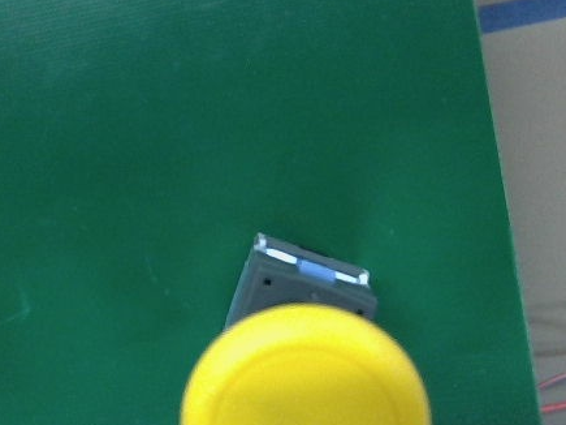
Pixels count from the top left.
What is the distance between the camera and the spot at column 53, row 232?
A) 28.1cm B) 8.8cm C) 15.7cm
C) 15.7cm

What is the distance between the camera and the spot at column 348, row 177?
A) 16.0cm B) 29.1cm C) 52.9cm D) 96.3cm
A) 16.0cm

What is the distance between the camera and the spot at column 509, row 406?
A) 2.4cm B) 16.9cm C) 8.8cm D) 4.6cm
B) 16.9cm

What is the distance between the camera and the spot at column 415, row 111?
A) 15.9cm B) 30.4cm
A) 15.9cm

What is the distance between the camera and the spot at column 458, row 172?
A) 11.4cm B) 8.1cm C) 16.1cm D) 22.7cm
C) 16.1cm

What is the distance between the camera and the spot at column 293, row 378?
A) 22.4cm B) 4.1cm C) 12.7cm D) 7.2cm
C) 12.7cm

